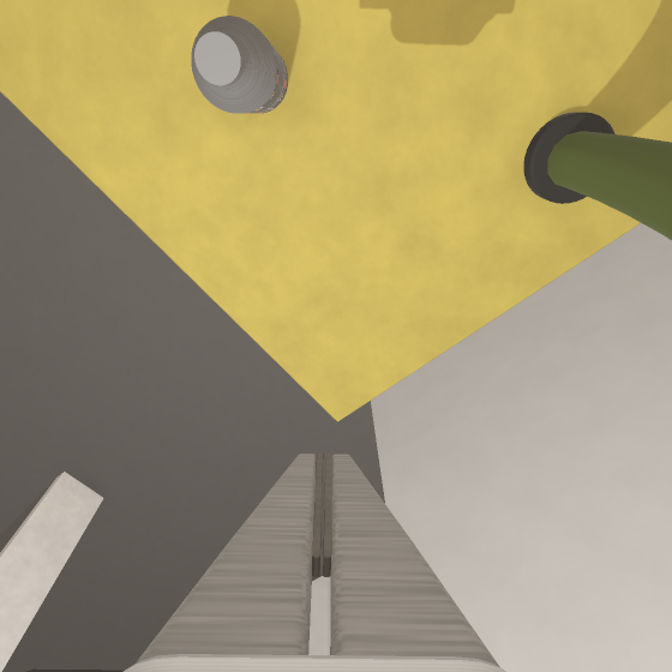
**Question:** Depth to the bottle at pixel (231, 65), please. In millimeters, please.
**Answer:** 286 mm

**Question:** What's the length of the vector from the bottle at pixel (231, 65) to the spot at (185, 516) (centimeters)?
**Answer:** 208.7 cm

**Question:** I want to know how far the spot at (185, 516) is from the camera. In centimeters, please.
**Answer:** 200.1 cm

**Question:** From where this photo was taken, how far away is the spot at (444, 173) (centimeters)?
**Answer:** 47.9 cm

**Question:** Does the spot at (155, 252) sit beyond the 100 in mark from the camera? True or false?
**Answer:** false

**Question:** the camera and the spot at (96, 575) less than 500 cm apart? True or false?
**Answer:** true

